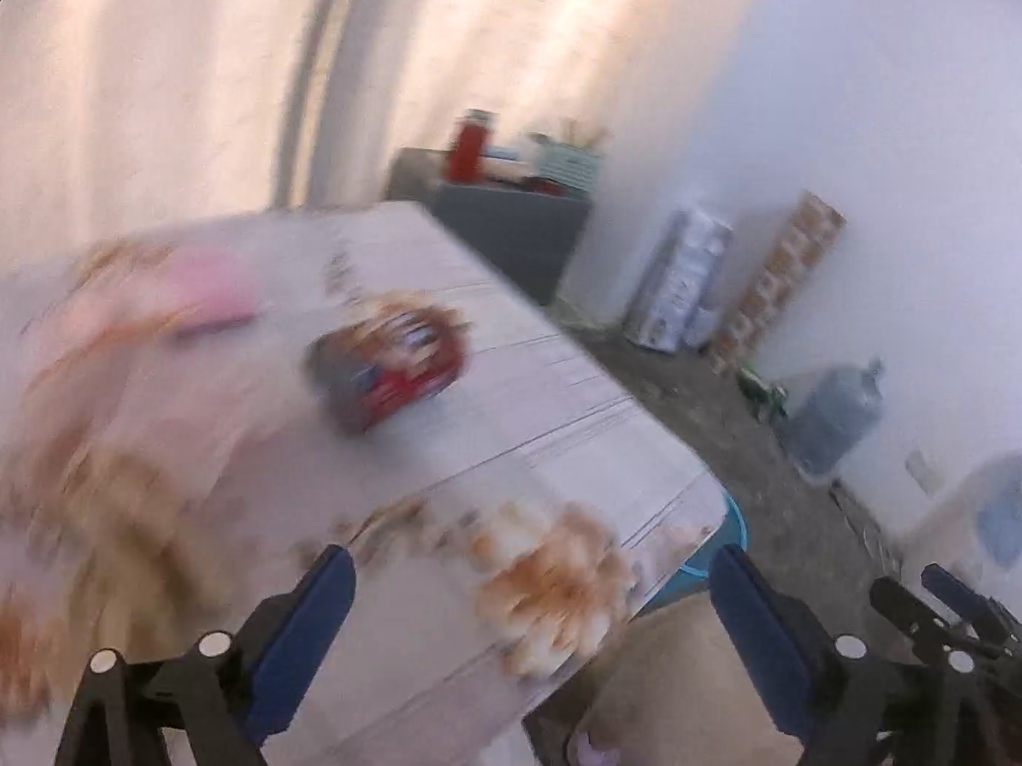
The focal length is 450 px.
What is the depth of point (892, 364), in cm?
116.1
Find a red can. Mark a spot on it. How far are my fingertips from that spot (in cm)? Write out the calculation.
Where the fingertips would meet: pixel (525, 545), depth ~ 13.1 cm
Red can: pixel (393, 360), depth ~ 25.4 cm
Forward = object depth - fingertip depth = 25.4 - 13.1 = 12.3 cm
Right of the fingertips ~ -7.7 cm
Down from the fingertips ~ -7.4 cm
Distance = sqrt(forward**2 + right**2 + down**2) = sqrt(12.3**2 + (-7.7)**2 + (-7.4)**2) = 16.3 cm
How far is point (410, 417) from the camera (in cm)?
29.9
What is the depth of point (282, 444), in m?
0.24
